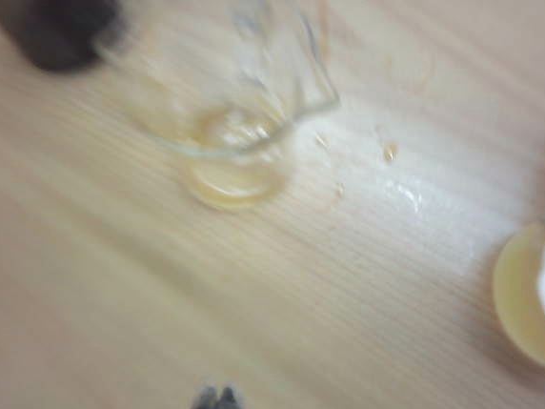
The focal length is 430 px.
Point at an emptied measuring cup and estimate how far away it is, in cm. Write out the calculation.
Pixel: (219, 78)
Opposite edges: (141, 126), (314, 39)
Size in the image = sqrt((314 - 141)^2 + (126 - 39)^2) = 194 px
Real size ≈ 9.0 cm
Depth = focal length * real size / size in the image = 430 * 9.0 / 194 = 19.9 cm
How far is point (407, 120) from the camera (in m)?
0.191
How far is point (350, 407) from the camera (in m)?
0.164
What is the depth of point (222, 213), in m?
0.185
